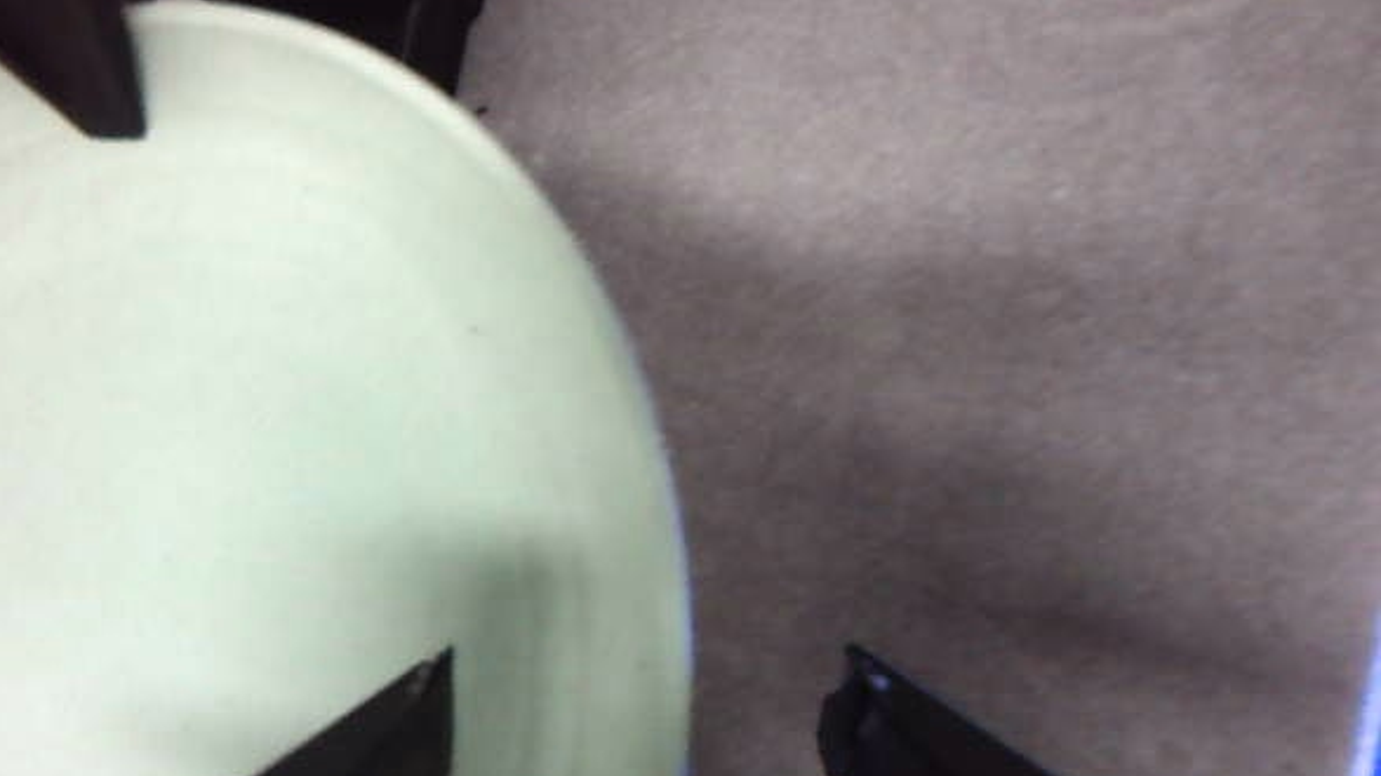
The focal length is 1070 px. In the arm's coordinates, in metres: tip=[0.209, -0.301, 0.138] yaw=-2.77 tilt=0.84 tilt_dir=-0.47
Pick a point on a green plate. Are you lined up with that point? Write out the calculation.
Green plate: at (264, 403)
Going straight down, the gripper lands at: (668, 726)
Gap right in the picture ≈ -0.065 m
Gap up in the picture ≈ 0.048 m
Picture right, in the arm's axes = (cos(yaw), sin(yaw)) = (cos(-2.77), sin(-2.77)) = (-0.932, -0.363)
Picture up, in the arm's axes = (-sin(yaw), cos(yaw)) = (0.363, -0.932)
Move = gap right × picture right + gap up × picture up = -0.065 × (-0.932, -0.363) + 0.048 × (0.363, -0.932) = (0.078, -0.021) m
New position = tip + move = (0.209, -0.301) + (0.078, -0.021) = (0.287, -0.322) m
Length of the move = √(0.078² + (-0.021)²) = 0.081 m
Lined up (within 0.02 m)? 0.081 ≥ 0.02, so no
